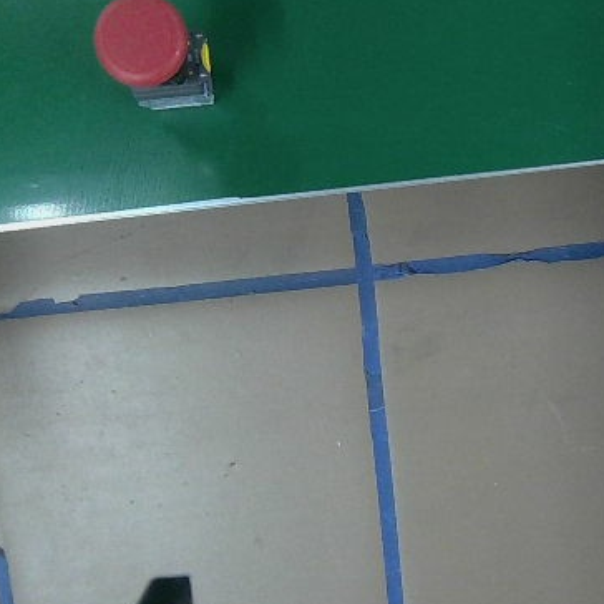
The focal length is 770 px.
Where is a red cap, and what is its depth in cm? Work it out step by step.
Position in the image: (141, 35)
Endpoints: (95, 40), (188, 40)
Span in the image = 188 - 95 = 93 px
Real span: about 3.9 cm
Distance = focal length * real span / span in the image = 770 * 3.9 / 93 = 32.3 cm
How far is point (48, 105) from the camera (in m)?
0.39
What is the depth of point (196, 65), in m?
0.36
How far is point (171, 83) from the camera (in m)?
0.35
